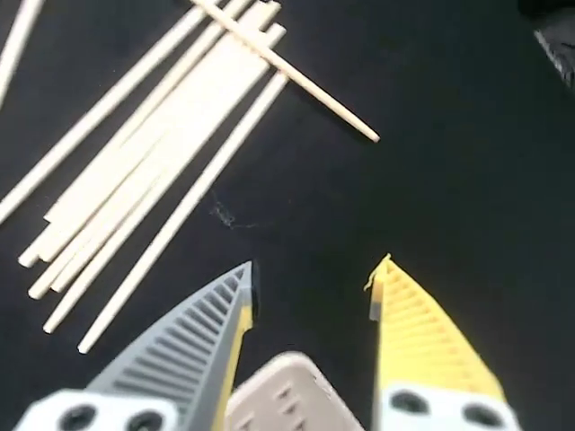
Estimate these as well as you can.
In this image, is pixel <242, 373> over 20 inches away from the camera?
nope
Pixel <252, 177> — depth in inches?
10
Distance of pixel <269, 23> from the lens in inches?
10
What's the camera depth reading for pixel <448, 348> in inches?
4
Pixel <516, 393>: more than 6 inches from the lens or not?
yep
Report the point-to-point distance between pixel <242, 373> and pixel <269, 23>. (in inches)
8
